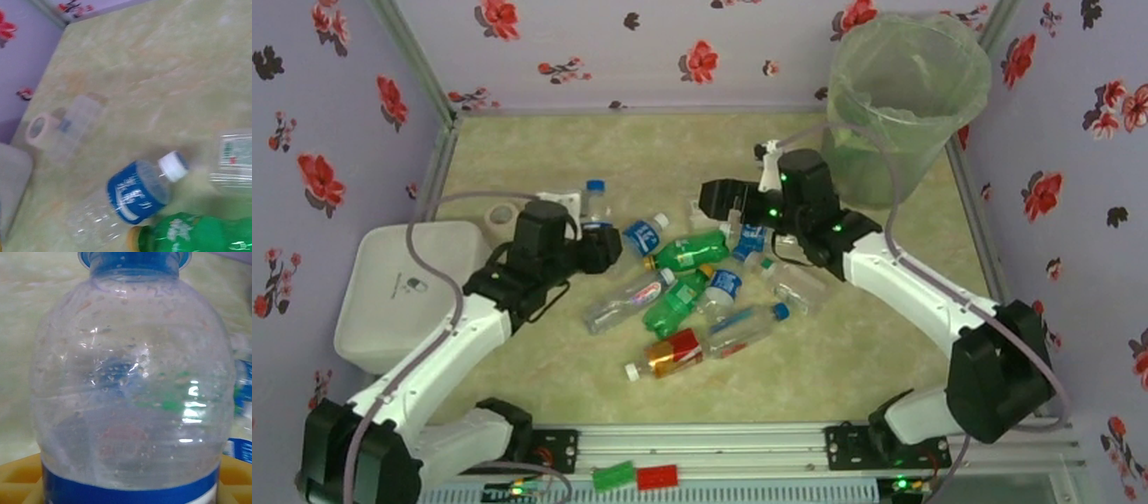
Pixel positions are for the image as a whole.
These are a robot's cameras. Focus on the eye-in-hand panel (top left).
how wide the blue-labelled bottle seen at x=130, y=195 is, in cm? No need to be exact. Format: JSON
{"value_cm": 6}
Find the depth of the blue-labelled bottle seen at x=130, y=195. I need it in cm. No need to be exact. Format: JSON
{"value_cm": 30}
